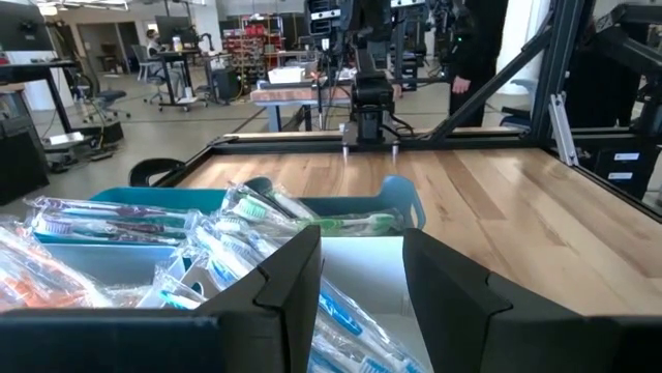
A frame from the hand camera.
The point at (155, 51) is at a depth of 467.3 cm.
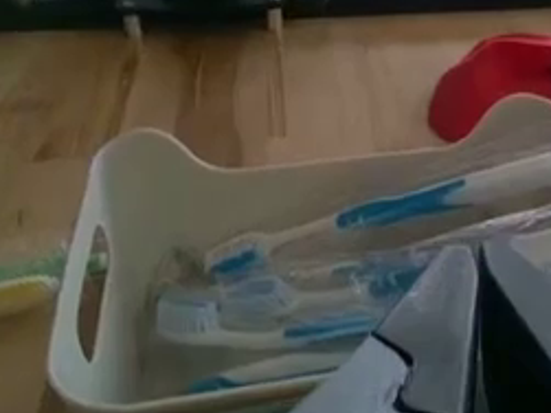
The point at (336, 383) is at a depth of 6.5 cm.
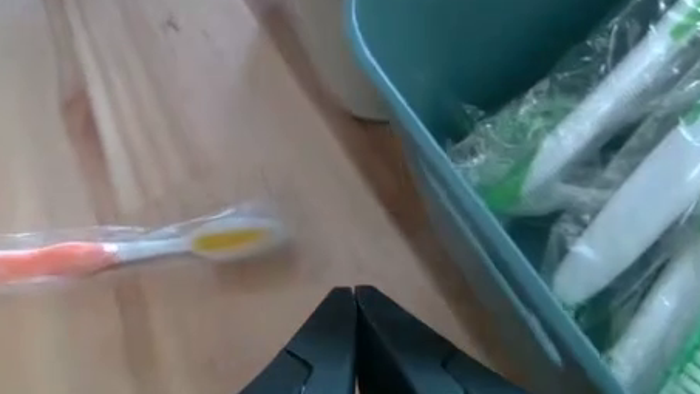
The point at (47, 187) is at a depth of 20.6 cm.
